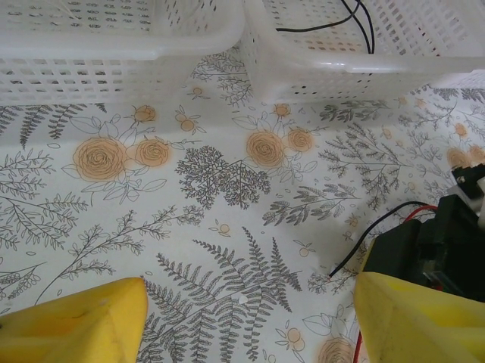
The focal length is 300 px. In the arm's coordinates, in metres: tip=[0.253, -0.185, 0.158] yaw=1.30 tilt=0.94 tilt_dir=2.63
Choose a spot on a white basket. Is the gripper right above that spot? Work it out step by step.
White basket: at (70, 51)
Spot straight below the gripper: (191, 309)
Gap right in the image ≈ -0.085 m
Gap up in the image ≈ 0.118 m
Image right, in the arm's axes = (cos(yaw), sin(yaw)) = (cos(1.30), sin(1.30)) = (0.267, 0.964)
Image up, in the arm's axes = (-sin(yaw), cos(yaw)) = (-0.964, 0.267)
Move = gap right × image right + gap up × image up = -0.085 × (0.267, 0.964) + 0.118 × (-0.964, 0.267) = (-0.136, -0.050) m
New position = tip + move = (0.253, -0.185) + (-0.136, -0.050) = (0.117, -0.235) m
Length of the move = √((-0.136)² + (-0.050)²) = 0.145 m
Lined up (within 0.02 m)? 0.145 ≥ 0.02, so no
